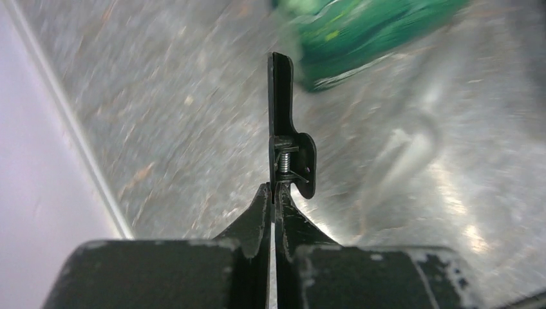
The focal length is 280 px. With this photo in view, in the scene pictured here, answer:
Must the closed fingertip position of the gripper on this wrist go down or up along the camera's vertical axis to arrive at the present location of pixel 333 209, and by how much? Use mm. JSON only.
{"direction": "down", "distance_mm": 46}

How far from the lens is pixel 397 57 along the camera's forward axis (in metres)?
0.31

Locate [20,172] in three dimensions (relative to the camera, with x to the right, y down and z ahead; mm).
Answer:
(-315, 21, 338)

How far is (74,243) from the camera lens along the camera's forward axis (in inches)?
13.84

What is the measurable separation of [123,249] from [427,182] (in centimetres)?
33.6

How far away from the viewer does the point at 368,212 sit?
322 millimetres

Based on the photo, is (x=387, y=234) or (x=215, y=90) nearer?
(x=387, y=234)

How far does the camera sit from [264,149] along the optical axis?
13.26 inches

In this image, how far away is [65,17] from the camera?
1.209 ft

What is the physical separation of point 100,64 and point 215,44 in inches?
6.30

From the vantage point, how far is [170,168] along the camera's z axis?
1.168 feet

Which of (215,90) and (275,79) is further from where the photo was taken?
(215,90)

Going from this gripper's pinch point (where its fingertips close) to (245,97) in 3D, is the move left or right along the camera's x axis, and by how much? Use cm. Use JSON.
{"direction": "left", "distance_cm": 3.7}

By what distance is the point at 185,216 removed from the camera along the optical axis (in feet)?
1.17

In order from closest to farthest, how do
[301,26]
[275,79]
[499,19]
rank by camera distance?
[275,79]
[301,26]
[499,19]

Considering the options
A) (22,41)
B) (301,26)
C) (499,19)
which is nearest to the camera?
(301,26)

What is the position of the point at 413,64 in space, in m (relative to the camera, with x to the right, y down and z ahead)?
(0.152, -0.101, 0.308)

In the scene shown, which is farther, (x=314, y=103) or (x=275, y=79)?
(x=314, y=103)

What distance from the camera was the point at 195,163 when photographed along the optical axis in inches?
13.81

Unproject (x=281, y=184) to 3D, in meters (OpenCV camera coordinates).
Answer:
(0.002, 0.014, 0.136)

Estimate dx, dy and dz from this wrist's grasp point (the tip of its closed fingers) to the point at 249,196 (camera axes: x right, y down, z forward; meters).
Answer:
(-0.033, 0.032, 0.193)

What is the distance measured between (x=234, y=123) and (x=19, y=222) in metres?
0.27

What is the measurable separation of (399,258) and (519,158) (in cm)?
36.2

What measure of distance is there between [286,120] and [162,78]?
27.3cm

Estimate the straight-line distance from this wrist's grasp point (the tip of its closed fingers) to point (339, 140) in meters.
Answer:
0.19

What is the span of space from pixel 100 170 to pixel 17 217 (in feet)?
0.32

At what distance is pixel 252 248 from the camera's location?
0.07m
